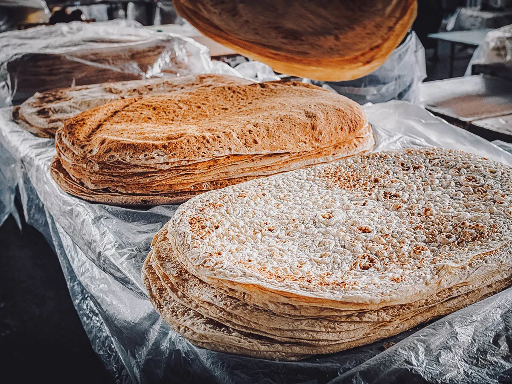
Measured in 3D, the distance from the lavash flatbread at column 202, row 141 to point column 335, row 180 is 0.23 metres.
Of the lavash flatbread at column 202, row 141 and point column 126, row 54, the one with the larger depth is point column 126, row 54.
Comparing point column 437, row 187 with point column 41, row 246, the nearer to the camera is point column 437, row 187.
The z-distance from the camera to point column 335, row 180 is 1.19 metres.
